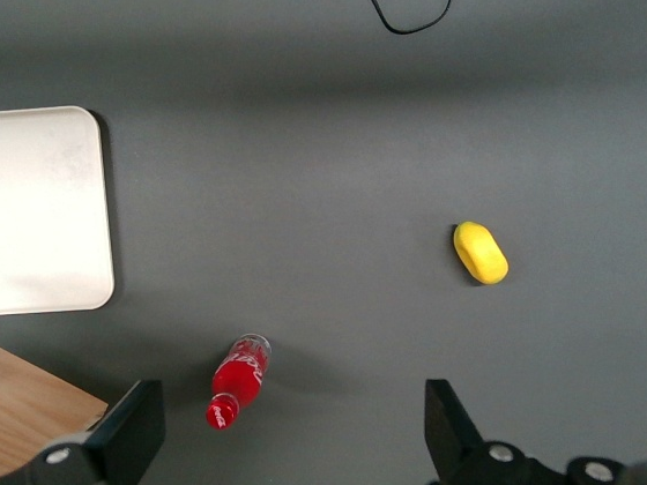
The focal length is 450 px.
From this vantage point, how far off is point (193, 462), in centimetres? -> 62.0 centimetres
Q: distance between point (378, 296) and point (267, 270), in centimetres? -> 15.3 centimetres
Checking: how far is point (514, 17) from my camera right now, in centimetres? -> 58.0 centimetres
Work out how far point (396, 150) is from the camera's viewpoint. Use centimetres. -> 59.1 centimetres
how far apart point (536, 231) and point (193, 462)
Use centimetres. -> 56.9 centimetres
the depth at point (329, 474), in centimetres? -> 62.3 centimetres
